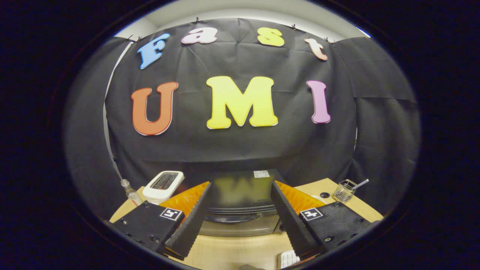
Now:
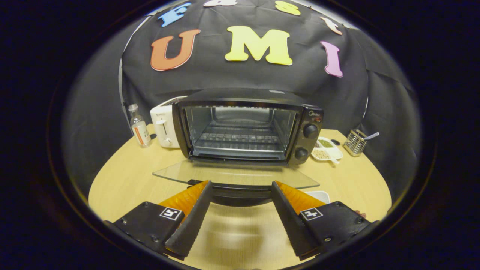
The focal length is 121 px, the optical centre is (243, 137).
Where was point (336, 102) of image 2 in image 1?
[326, 150]
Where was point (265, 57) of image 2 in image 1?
[249, 120]
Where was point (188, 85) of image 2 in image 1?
[173, 155]
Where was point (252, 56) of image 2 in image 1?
[235, 120]
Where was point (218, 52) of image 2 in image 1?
[199, 117]
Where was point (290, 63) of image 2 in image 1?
[275, 122]
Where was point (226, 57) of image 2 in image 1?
[208, 125]
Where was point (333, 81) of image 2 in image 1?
[320, 129]
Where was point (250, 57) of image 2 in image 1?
[233, 123]
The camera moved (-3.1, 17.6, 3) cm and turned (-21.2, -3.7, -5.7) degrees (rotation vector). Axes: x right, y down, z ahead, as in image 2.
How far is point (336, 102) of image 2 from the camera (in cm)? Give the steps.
In image 1: (326, 150)
Lens distortion: too large to triangulate
Estimated depth ~ 58.3 cm
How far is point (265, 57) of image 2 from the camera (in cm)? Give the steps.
In image 1: (249, 120)
Lens distortion: too large to triangulate
Estimated depth ~ 47.5 cm
